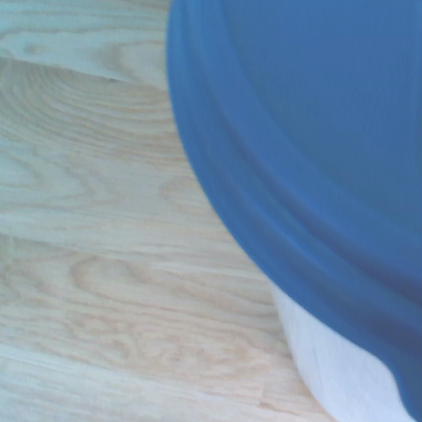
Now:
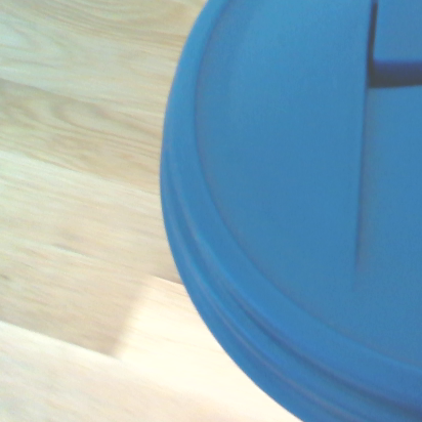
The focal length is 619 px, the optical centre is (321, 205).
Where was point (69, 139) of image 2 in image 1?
[93, 319]
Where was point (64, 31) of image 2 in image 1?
[76, 155]
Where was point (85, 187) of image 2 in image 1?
[121, 395]
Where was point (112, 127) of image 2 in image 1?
[151, 295]
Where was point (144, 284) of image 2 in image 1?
out of view
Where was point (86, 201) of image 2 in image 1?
[124, 416]
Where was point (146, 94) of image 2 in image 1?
[195, 241]
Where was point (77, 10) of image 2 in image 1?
[92, 124]
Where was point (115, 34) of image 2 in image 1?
[145, 154]
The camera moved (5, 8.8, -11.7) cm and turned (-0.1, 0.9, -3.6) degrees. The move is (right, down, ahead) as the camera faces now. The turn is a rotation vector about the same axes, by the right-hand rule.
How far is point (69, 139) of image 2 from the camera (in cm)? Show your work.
Same point in image 1: (93, 319)
Lens distortion: small
Without the rotation = (93, 319) rotated by (0.1, -0.9, 3.6) degrees = (75, 304)
Parallax in y = 304 - 139 = 165 px
Pixels from centre = 304 - 205 = 99 px
Depth = (focal length × move down - pixels from centre × move ahead) / parallax = (619 × 8.8 - 99 × (-11.7)) / 165 = (5447.2 - (-1158.3)) / 165 = 6605.5 / 165 = 40.0 cm
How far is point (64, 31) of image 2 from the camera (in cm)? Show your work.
Same point in image 1: (76, 155)
Lens distortion: small
Without the rotation = (76, 155) rotated by (0.1, -0.9, 3.6) degrees = (68, 138)
Parallax in y = 138 - 31 = 107 px
Pixels from centre = 138 - 205 = -67 px
Depth = (focal length × move down - pixels from centre × move ahead) / parallax = (619 × 8.8 - (-67) × (-11.7)) / 107 = (5447.2 - 783.9) / 107 = 4663.3 / 107 = 43.6 cm
